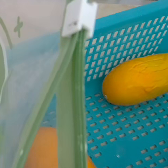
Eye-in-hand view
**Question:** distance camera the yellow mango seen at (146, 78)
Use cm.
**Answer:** 34.0cm

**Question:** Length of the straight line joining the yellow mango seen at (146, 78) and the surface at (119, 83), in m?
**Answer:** 0.033m

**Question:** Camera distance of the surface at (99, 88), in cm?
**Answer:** 36.7cm

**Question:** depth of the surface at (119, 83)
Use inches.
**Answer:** 13.1in

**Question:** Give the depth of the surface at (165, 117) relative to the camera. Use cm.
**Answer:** 38.5cm

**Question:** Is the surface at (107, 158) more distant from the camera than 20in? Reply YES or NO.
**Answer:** NO

